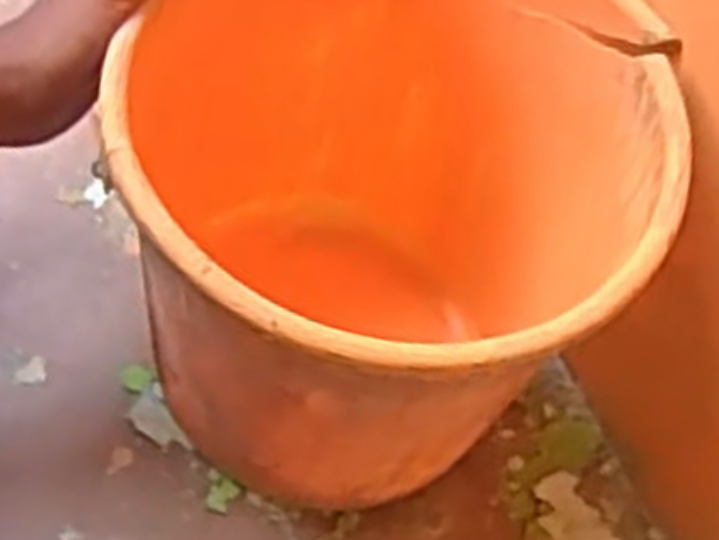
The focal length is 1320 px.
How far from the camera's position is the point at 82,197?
78.4cm

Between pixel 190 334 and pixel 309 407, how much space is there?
0.07 meters

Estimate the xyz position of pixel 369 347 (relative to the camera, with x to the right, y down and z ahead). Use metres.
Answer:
(0.003, 0.029, 0.490)

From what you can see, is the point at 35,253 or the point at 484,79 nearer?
the point at 484,79

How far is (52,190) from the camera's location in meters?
0.79

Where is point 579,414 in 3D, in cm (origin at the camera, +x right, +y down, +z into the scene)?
(12.1, 8.0, 75.4)

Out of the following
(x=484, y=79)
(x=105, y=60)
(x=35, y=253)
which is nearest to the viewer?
(x=105, y=60)

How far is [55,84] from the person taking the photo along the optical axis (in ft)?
1.79

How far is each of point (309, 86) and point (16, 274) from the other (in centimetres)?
20.3

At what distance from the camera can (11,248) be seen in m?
0.76

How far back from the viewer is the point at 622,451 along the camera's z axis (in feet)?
2.45

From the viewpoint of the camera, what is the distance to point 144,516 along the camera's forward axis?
683 mm

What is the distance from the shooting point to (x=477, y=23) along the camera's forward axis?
0.65 m

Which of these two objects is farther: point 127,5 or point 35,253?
point 35,253

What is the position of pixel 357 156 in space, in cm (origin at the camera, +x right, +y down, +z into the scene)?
(-0.2, -6.4, 74.6)

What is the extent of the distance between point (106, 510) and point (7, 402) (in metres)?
0.08

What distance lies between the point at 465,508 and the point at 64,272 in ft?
0.86

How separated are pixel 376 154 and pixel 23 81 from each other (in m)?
0.25

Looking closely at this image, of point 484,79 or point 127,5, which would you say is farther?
point 484,79

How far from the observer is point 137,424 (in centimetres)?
71.1

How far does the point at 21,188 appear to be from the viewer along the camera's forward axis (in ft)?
2.57

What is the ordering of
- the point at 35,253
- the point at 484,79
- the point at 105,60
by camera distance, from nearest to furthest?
the point at 105,60, the point at 484,79, the point at 35,253

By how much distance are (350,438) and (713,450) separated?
0.665 ft
